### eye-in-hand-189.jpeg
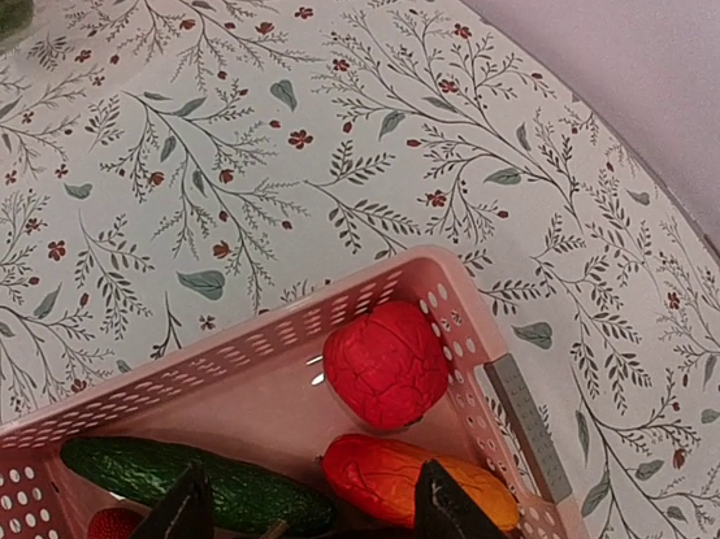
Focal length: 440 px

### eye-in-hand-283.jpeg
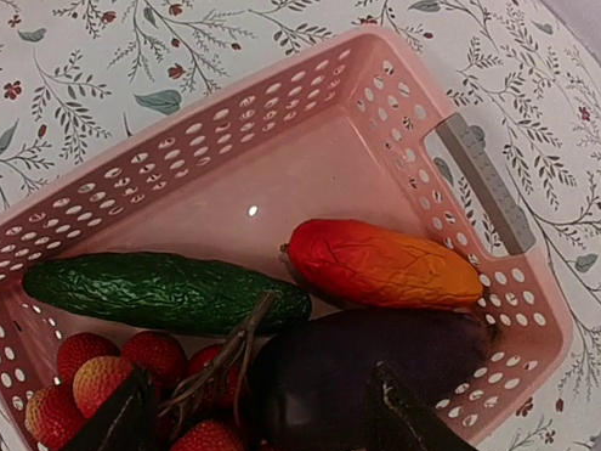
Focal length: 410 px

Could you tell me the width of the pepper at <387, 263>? 4.2 centimetres
